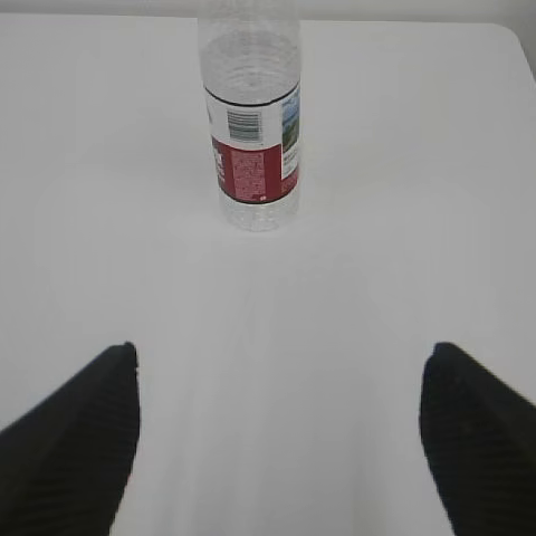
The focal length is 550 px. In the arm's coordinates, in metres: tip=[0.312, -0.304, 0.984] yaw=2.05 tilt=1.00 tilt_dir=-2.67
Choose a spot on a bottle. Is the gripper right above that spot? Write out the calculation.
Bottle: at (252, 123)
Going straight down, the gripper lands at: (267, 507)
Offset right in the picture ~ -0.008 m
Offset up in the picture ~ 0.207 m
Picture right, in the arm's axes = (cos(yaw), sin(yaw)) = (cos(2.05), sin(2.05)) = (-0.461, 0.887)
Picture up, in the arm's axes = (-sin(yaw), cos(yaw)) = (-0.887, -0.461)
Move = offset right * picture right + offset up * picture up = -0.008 * (-0.461, 0.887) + 0.207 * (-0.887, -0.461) = (-0.180, -0.103) m
Target = tip + move = (0.312, -0.304) + (-0.180, -0.103) = (0.132, -0.407) m
Distance to move = sqrt((-0.180)**2 + (-0.103)**2) = 0.207 m
Lined up (within 0.02 m)? 0.207 >= 0.02, so no
